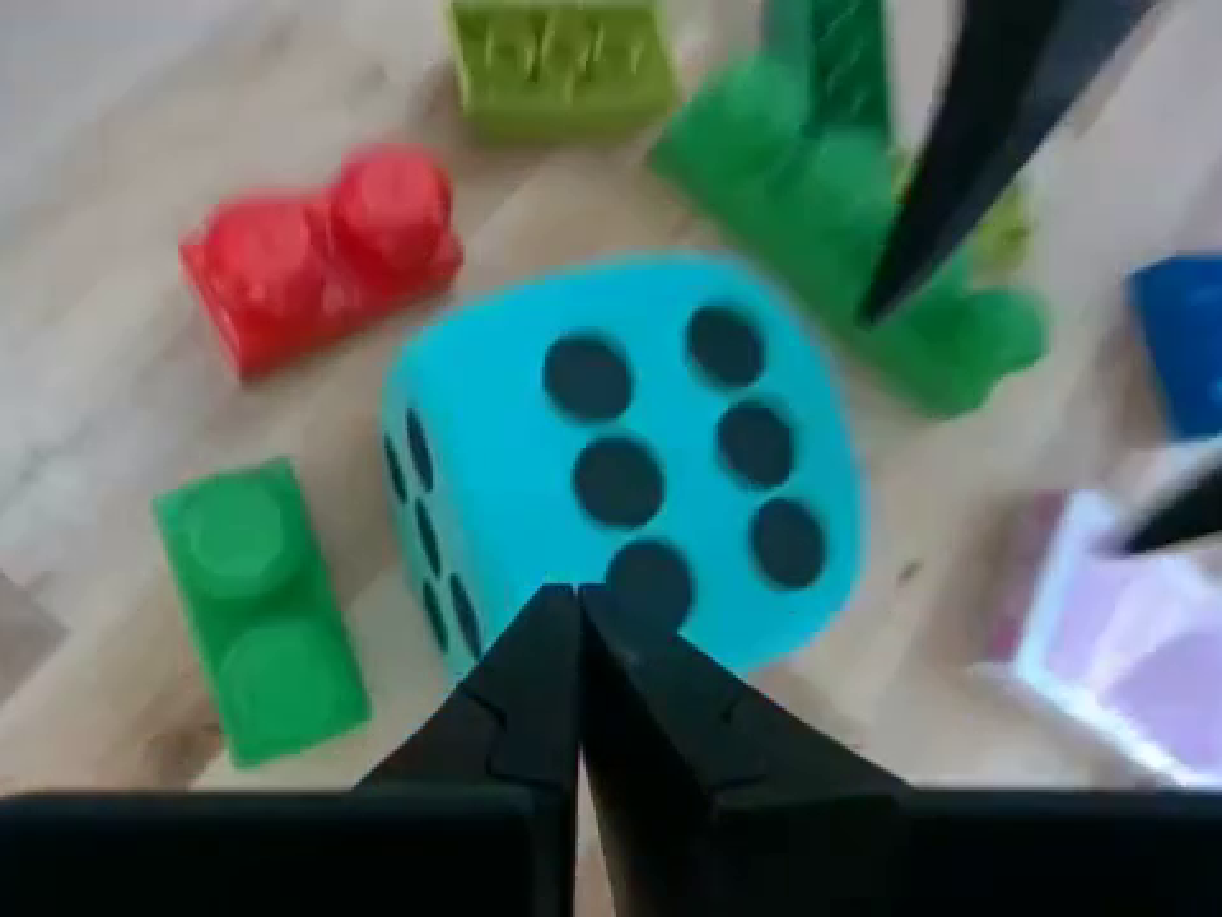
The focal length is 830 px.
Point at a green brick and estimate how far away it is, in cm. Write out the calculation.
Position in the image: (235, 531)
Edges: (217, 474), (307, 747)
Span in the image = √((307 - 217)² + (747 - 474)²) = 287 px
True span ≈ 5.8 cm
Distance from the camera = focal length × true span / span in the image = 830 × 5.8 / 287 = 16.8 cm
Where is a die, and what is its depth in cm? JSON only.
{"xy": [619, 454], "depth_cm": 14.2}
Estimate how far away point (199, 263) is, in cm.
18.3
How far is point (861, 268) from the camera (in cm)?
24.0
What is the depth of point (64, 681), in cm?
18.6
